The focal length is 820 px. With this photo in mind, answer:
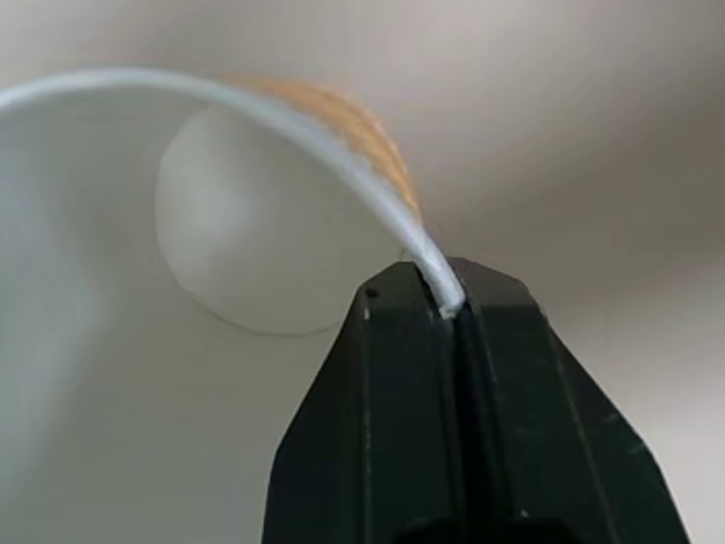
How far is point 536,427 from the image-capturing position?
6.5cm

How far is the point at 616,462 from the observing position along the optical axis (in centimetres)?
6.5

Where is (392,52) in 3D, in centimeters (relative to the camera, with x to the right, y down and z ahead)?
(0.8, -6.2, 22.5)

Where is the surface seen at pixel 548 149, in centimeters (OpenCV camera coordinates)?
(5.0, -3.3, 21.7)

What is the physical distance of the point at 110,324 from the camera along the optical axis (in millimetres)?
143

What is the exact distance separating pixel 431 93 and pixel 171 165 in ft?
0.297

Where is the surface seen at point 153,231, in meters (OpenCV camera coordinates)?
(-0.042, -0.008, 0.160)

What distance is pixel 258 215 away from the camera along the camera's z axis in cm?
16.0

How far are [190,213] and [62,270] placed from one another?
0.035 metres

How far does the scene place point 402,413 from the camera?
66mm

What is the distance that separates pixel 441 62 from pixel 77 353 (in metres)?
0.133

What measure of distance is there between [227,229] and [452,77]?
3.57 inches

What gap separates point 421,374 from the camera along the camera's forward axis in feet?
0.229

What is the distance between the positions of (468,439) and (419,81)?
0.557ft

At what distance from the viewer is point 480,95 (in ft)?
0.721

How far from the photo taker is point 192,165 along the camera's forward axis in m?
0.156

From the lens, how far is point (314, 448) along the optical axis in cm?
6.6

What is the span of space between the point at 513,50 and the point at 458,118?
2.3 cm
